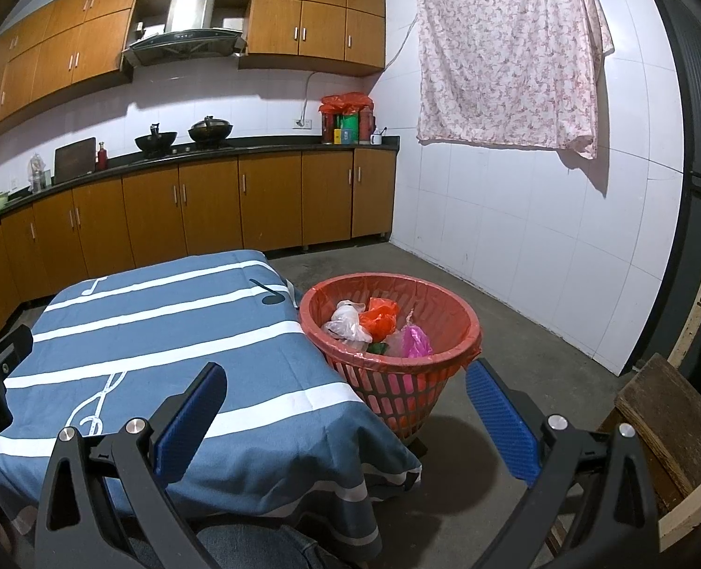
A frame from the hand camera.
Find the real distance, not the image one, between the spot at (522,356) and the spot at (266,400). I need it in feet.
3.8 feet.
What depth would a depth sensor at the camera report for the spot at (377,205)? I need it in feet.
7.1 feet.
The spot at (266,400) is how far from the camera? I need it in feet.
0.9 feet.
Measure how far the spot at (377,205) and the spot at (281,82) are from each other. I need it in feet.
4.4 feet.
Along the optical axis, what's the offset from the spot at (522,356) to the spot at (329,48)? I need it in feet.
1.8 feet.
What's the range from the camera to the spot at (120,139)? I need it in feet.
4.8 feet.
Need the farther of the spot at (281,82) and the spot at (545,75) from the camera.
The spot at (281,82).
